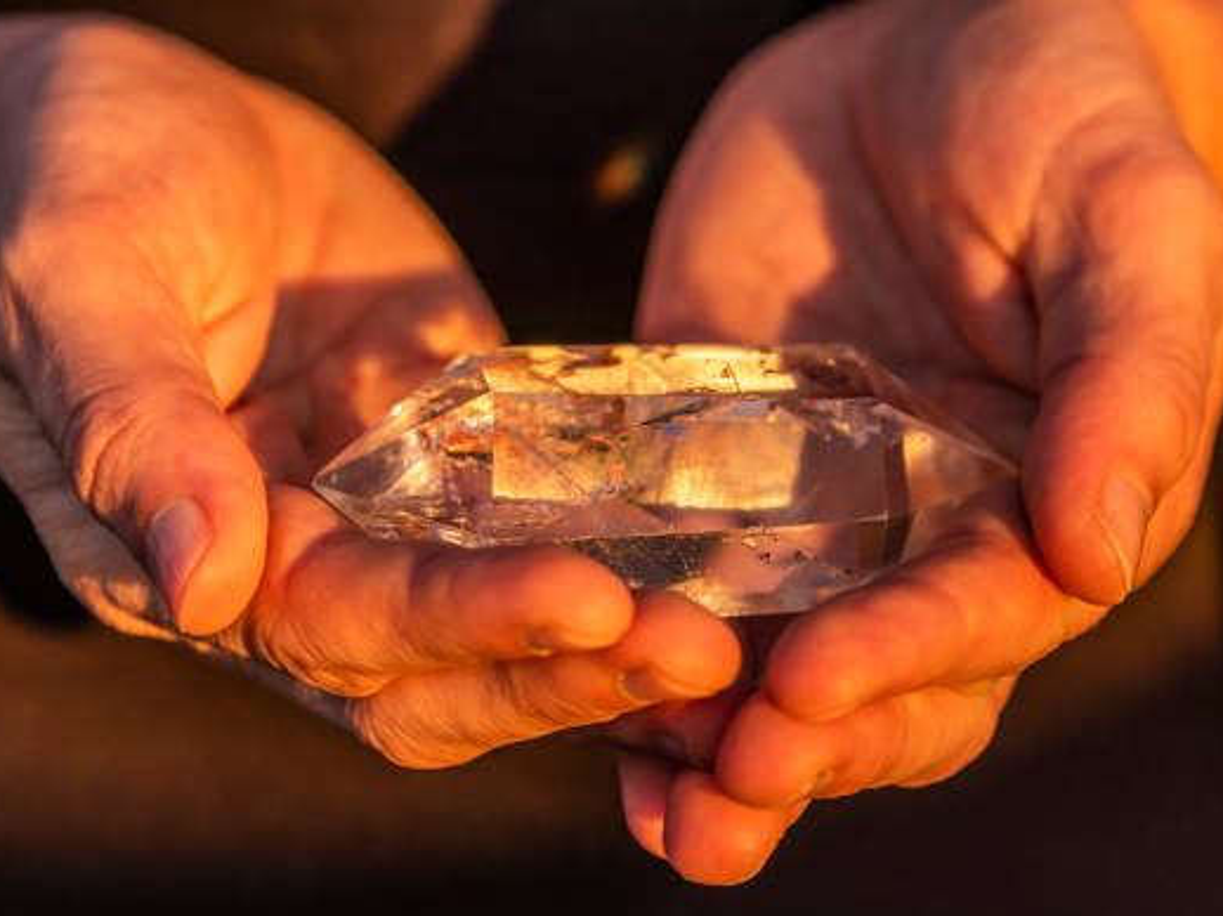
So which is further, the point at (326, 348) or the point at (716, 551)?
point at (326, 348)
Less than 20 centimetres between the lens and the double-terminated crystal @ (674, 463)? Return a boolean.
False
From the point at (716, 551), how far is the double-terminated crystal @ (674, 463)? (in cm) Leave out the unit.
1.6
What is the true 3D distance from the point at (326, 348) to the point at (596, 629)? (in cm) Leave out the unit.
11.2
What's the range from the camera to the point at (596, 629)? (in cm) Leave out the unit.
20.6
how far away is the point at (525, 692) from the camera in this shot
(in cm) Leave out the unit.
22.0
